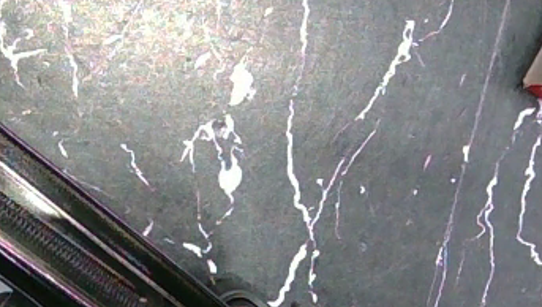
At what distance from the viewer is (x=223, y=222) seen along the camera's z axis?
6.55 inches

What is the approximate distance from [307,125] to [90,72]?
0.055m

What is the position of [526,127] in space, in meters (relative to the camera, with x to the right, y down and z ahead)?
(0.069, -0.006, 0.204)

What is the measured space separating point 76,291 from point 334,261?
0.075 meters

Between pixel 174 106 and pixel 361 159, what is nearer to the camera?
pixel 174 106

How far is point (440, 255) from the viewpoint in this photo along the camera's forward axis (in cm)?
19.7

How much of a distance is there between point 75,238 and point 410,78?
0.317 ft

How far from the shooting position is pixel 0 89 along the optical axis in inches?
5.46

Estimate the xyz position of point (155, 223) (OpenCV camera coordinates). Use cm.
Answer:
(-2.7, 1.7, 15.8)

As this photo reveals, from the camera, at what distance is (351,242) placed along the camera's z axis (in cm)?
18.4

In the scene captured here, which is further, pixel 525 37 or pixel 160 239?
pixel 525 37

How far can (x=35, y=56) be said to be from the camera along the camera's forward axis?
14.1cm

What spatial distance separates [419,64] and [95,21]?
8.4 cm

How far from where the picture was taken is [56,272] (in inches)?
5.09

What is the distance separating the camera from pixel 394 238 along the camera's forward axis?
0.622ft

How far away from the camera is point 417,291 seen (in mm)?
196

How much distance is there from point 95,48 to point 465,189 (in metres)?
0.109

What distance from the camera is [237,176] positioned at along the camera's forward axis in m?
0.166

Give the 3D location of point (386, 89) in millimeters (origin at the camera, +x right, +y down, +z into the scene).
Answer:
(28, -15, 181)

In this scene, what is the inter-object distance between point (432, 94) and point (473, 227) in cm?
4.1
